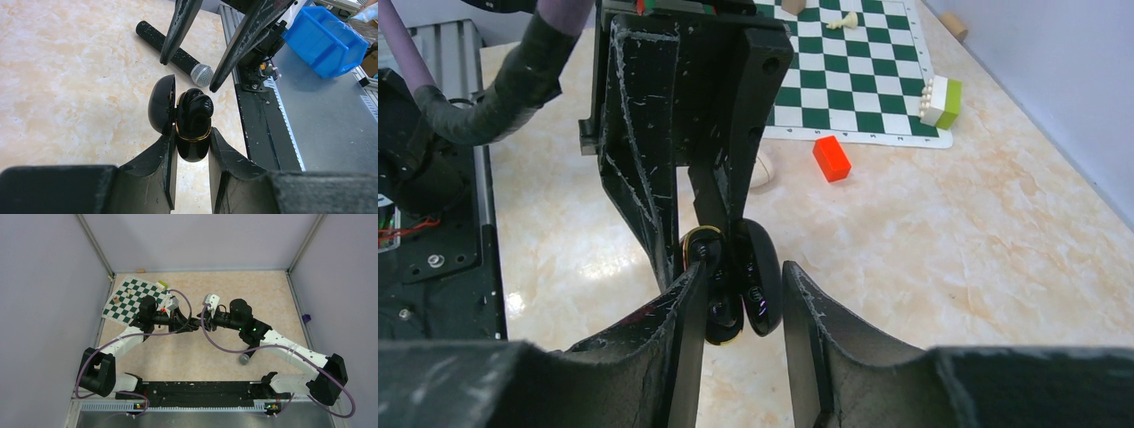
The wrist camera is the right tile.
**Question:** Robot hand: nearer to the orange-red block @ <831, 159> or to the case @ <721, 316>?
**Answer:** The case

